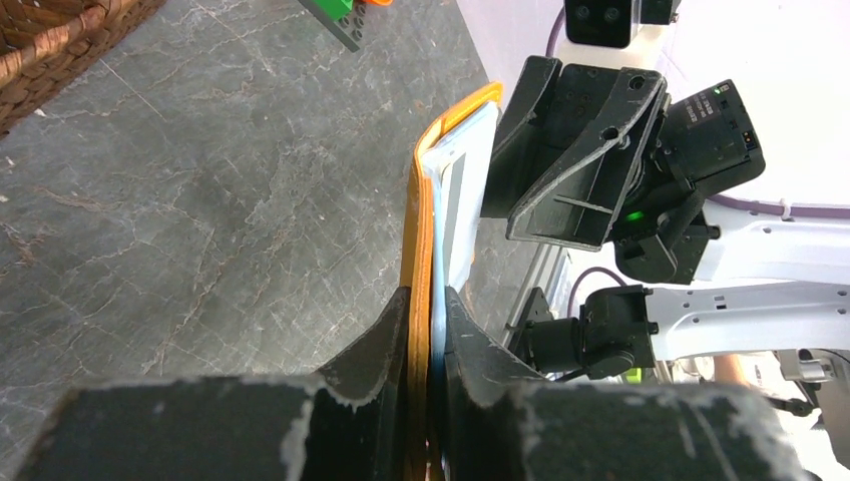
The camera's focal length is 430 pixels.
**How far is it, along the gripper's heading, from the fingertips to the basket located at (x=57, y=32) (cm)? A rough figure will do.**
Around 5 centimetres forward.

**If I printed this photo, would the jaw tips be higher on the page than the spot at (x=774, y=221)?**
No.

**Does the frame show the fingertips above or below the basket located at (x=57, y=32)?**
The fingertips appear below the basket located at (x=57, y=32) in the frame.

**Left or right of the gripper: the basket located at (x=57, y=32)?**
Looks like left.

